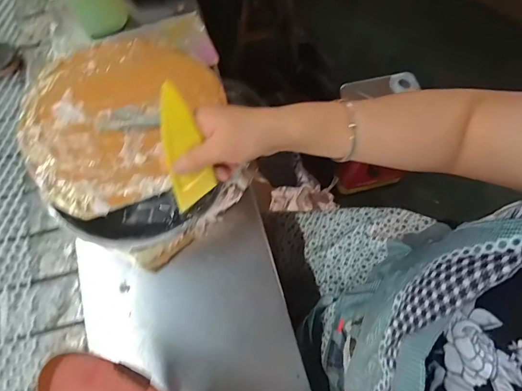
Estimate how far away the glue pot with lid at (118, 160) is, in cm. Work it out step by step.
Opposite edges: (30, 176), (248, 176)
Real size: about 28.0 cm
Size in pixels = 248 - 30 = 218 px
Focal length: about 370 px
Depth = focal length * real size / size in pixels = 370 * 28.0 / 218 = 47.5 cm
